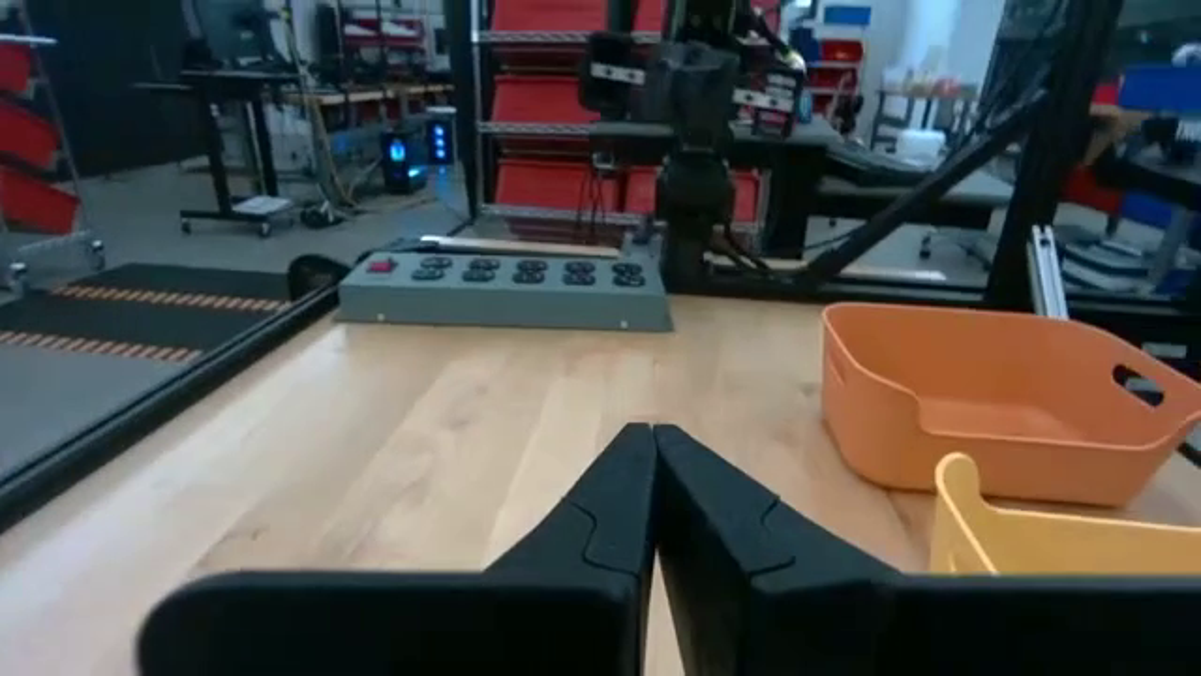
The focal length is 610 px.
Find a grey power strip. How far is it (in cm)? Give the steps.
Pixel: (460, 290)
Edge pixels: (343, 284), (665, 294)
Size in the image = √((665 − 343)² + (294 − 284)²) = 322 px
True size ≈ 32.2 cm
Depth = focal length × true size ÷ size in the image = 610 × 32.2 ÷ 322 = 61.0 cm
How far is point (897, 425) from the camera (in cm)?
36.6
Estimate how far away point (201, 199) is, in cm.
484.7
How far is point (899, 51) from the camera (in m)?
4.242
